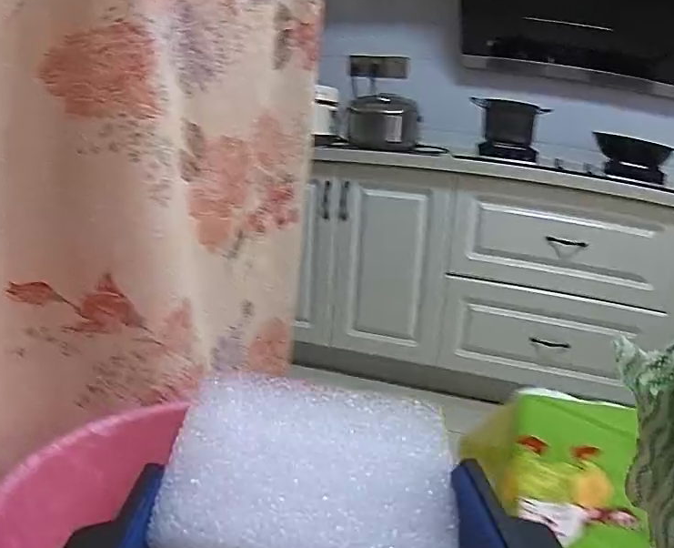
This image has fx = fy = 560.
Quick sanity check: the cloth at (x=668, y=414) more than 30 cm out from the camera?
No

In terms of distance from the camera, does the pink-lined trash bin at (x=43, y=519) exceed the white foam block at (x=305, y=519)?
Yes

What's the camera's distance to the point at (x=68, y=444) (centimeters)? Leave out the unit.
27.2

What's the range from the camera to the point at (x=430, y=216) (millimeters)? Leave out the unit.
1781

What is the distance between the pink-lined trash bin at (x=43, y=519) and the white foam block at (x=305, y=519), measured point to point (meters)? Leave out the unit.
0.221

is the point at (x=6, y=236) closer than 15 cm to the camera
No

